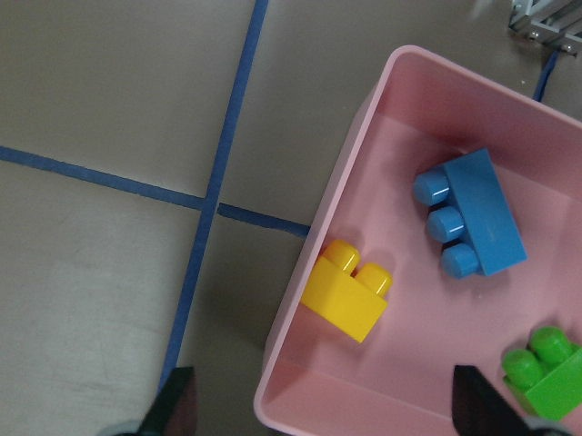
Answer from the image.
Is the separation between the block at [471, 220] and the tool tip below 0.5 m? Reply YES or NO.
YES
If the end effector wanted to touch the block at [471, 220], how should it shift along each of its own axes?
0.130 m to the right, 0.038 m up, 0.181 m forward
